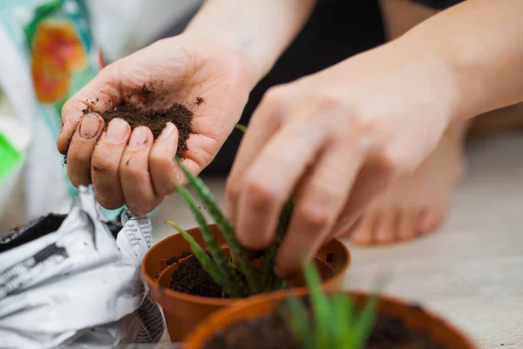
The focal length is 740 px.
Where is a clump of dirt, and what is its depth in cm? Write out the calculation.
Pixel: (156, 120)
Edge pixels: (102, 112), (192, 128)
Size in the image = sqrt((192 - 102)**2 + (128 - 112)**2) = 91 px
Physical size ~ 6.8 cm
Distance = focal length * physical size / size in the image = 740 * 6.8 / 91 = 55.3 cm
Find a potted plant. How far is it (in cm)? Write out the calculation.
Pixel: (213, 270)
Edge pixels: (142, 274), (348, 251)
Size in the image = sqrt((348 - 142)**2 + (274 - 251)**2) = 207 px
Physical size ~ 12.4 cm
Distance = focal length * physical size / size in the image = 740 * 12.4 / 207 = 44.3 cm
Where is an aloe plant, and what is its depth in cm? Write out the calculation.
Pixel: (215, 257)
Edge pixels: (177, 160), (264, 290)
Size in the image = sqrt((264 - 177)**2 + (290 - 160)**2) = 156 px
Physical size ~ 9.2 cm
Distance = focal length * physical size / size in the image = 740 * 9.2 / 156 = 43.6 cm
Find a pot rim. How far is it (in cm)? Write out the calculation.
Pixel: (226, 301)
Edge pixels: (146, 280), (344, 273)
Size in the image = sqrt((344 - 146)**2 + (280 - 273)**2) = 198 px
Physical size ~ 11.1 cm
Distance = focal length * physical size / size in the image = 740 * 11.1 / 198 = 41.5 cm
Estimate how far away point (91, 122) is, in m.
0.508
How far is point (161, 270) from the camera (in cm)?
49.4
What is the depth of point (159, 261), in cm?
50.1
